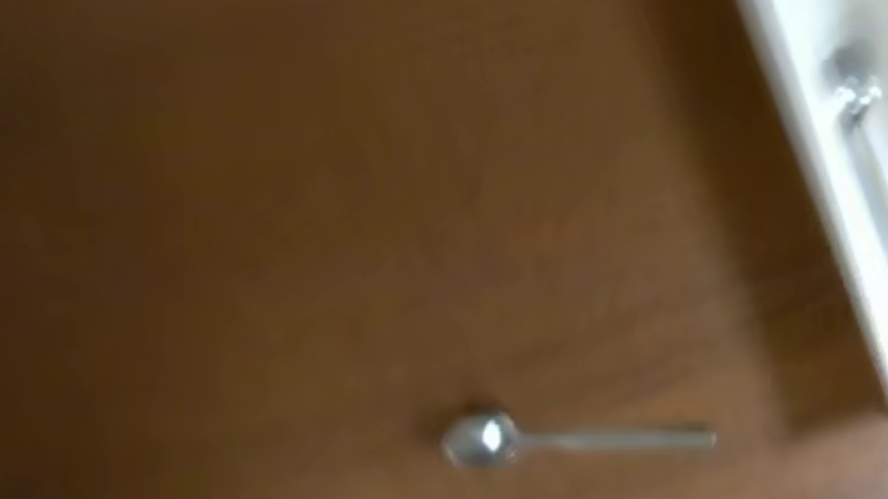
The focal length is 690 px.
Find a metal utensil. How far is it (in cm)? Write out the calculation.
Location: (483, 442)
Endpoints: (442, 439), (714, 439)
Apparent size = 714 - 442 = 272 px
Real size ~ 13.8 cm
Depth = focal length * real size / apparent size = 690 * 13.8 / 272 = 35.0 cm
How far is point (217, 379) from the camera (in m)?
0.353
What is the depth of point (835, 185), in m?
0.307
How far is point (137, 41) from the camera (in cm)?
35.3
